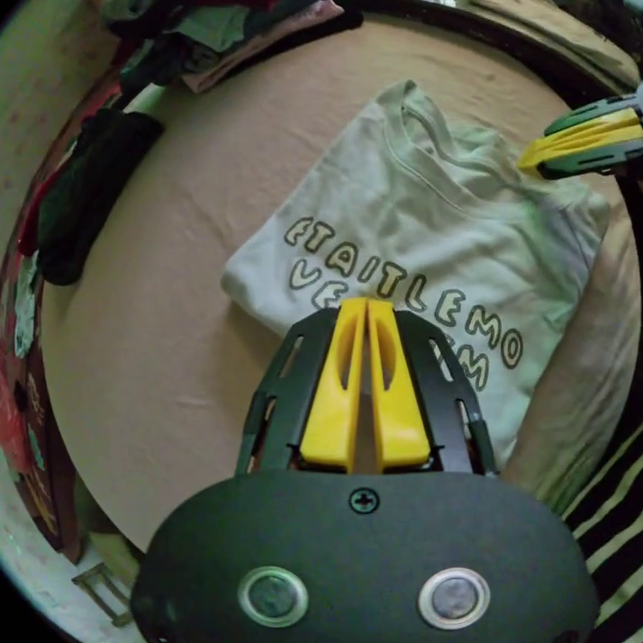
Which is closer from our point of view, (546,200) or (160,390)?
(546,200)

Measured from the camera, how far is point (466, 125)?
0.181 meters

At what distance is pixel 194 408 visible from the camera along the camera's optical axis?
22.4cm

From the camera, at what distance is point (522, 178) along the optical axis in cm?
16.3

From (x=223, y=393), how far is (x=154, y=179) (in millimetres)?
301

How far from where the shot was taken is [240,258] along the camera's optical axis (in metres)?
0.201

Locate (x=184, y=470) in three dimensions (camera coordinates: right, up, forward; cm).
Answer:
(-14.6, -15.2, 22.0)

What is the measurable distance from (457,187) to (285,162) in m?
0.168

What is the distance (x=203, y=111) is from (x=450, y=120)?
1.122ft

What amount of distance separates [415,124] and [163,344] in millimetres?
335

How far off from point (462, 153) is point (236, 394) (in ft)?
0.971

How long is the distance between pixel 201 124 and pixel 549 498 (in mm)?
596

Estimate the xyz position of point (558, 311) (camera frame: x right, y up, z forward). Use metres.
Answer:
(0.195, 0.005, 0.149)

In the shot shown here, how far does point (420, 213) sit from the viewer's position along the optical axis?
182mm

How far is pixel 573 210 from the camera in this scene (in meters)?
0.146

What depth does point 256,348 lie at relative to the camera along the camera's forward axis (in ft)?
0.695

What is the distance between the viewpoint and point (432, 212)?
0.589ft

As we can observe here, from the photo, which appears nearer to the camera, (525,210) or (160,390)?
(525,210)

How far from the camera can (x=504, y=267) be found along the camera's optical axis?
162 mm

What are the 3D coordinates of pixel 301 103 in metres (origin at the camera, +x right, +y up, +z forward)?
(-0.036, 0.255, 0.234)
